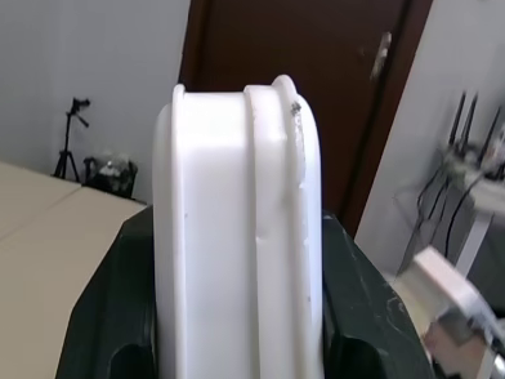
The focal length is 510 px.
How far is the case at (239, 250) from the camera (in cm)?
8.7
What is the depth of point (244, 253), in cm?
8.4
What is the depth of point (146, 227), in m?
0.10
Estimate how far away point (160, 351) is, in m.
0.09
